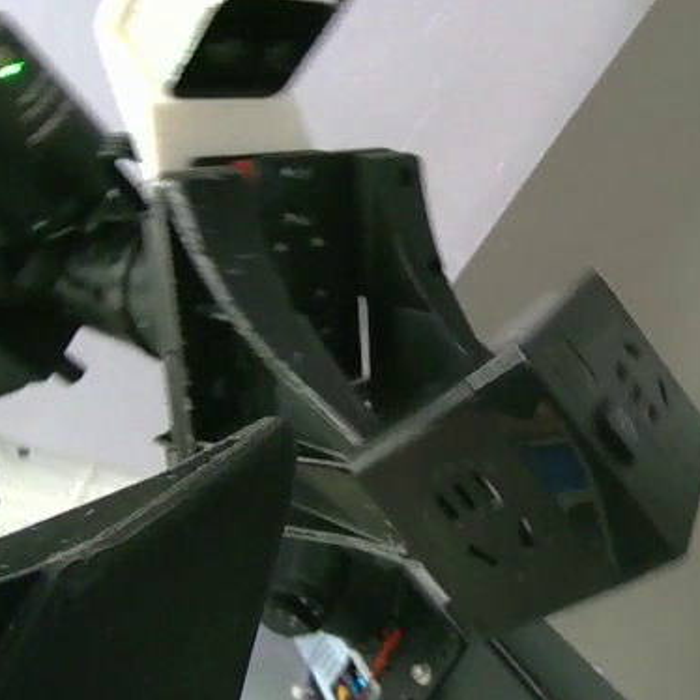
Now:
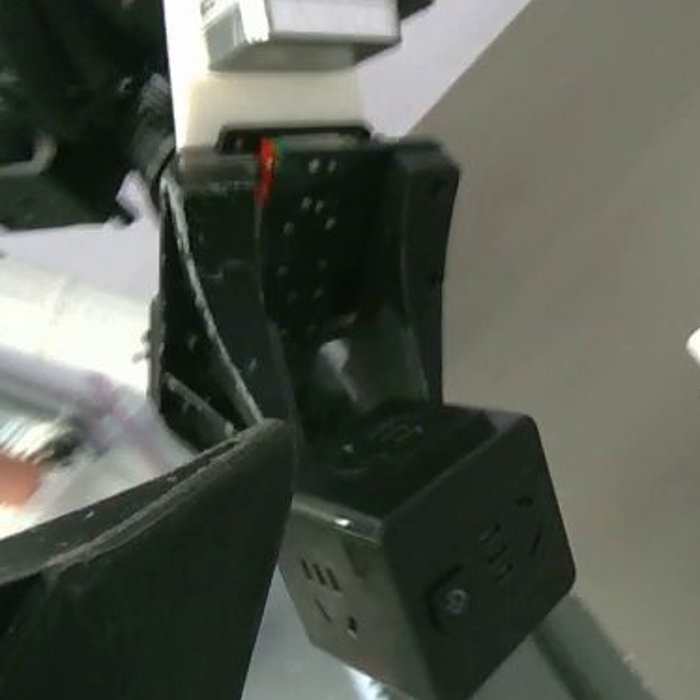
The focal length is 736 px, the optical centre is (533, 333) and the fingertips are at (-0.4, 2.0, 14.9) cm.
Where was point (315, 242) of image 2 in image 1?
[307, 270]
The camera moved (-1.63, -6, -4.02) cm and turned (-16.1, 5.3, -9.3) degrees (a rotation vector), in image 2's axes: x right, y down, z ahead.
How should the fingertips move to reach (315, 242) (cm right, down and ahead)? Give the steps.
In image 1: (307, 270)
Lens distortion: small
Corrected for the turn = (307, 270) rotated by (16.1, -5.3, 9.3) degrees = (242, -2)
Parallax in y = -2 − 242 = -244 px
Pixels from centre = -2 − 333 = -335 px
Depth = (focal length × move down − pixels from centre × move ahead) ÷ parallax = (736 × (-6) − (-335) × (-4.02)) ÷ (-244) = (-4416 − 1346.7) ÷ (-244) = -5762.7 ÷ (-244) = 23.6 cm
Right of the camera = (x − centre x) × depth ÷ focal length = (315 − 533) × 23.6 ÷ 736 = -7.0 cm
Down from the camera = (y − centre y) × depth ÷ focal length = (242 − 333) × 23.6 ÷ 736 = -2.9 cm
Offset = (right, down, depth) − fingertips = (-7.0, -2.9, 23.6) − (-0.4, 2.0, 14.9) = (-6.6, -4.9, 8.7) cm
Between the fingers? no
